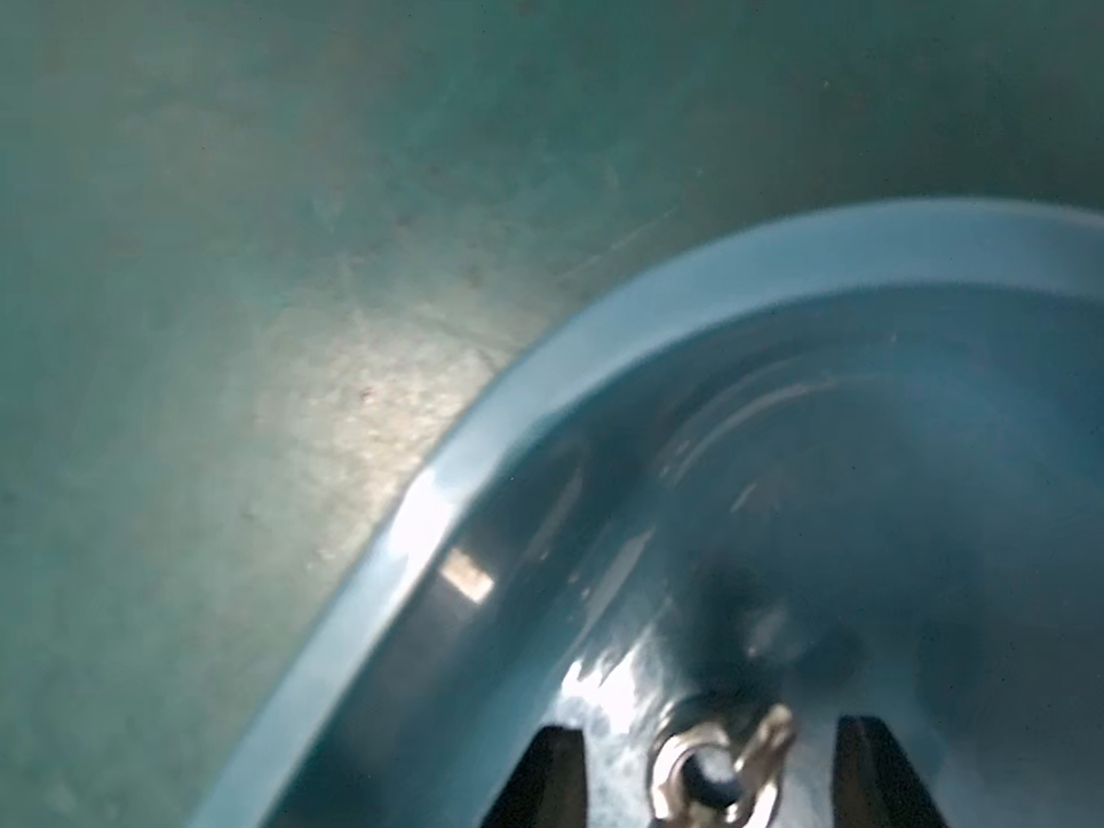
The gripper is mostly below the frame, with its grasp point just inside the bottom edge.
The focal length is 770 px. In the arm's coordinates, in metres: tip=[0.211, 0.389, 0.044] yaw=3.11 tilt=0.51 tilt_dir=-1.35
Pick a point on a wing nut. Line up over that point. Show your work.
Wing nut: pixel (705, 788)
Where the gripper would land: (711, 694)
Error right in the image ≈ -0.002 m
Error up in the image ≈ -0.014 m
Image right, in the arm's axes = (cos(yaw), sin(yaw)) = (cos(3.11), sin(3.11)) = (-1.000, 0.032)
Image up, in the arm's axes = (-sin(yaw), cos(yaw)) = (-0.032, -1.000)
Move = error right × image right + error up × image up = -0.002 × (-1.000, 0.032) + (-0.014) × (-0.032, -1.000) = (0.002, 0.014) m
Target = tip + move = (0.211, 0.389) + (0.002, 0.014) = (0.213, 0.403) m
Distance to move = √(0.002² + 0.014²) = 0.014 m
Lined up before moving (within 0.02 m)? 0.014 < 0.02, so yes
